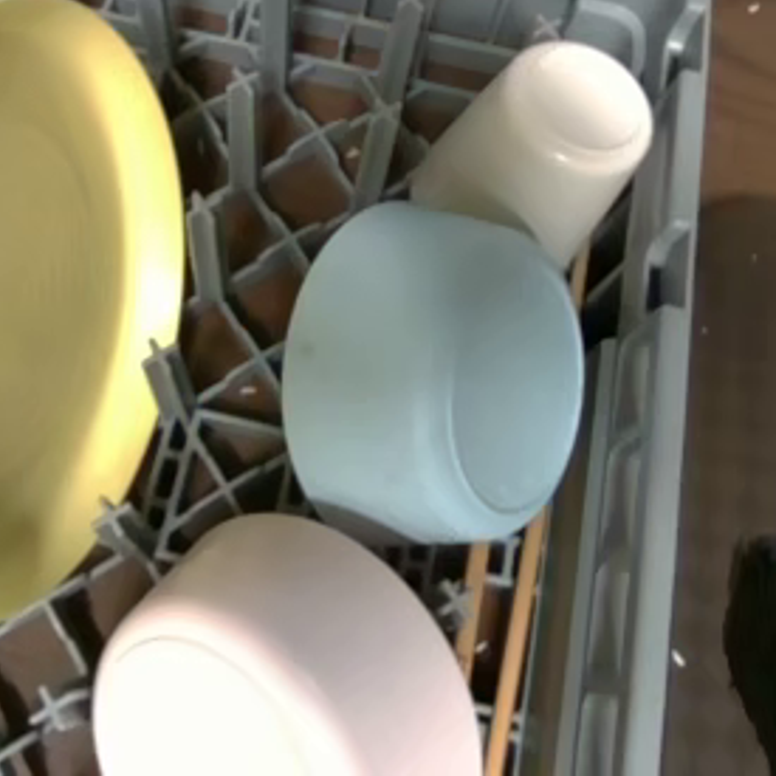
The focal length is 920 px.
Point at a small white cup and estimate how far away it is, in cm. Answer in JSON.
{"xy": [277, 664], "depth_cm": 23.3}
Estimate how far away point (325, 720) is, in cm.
22.6
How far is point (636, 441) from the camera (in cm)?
30.1
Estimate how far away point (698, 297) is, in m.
0.405
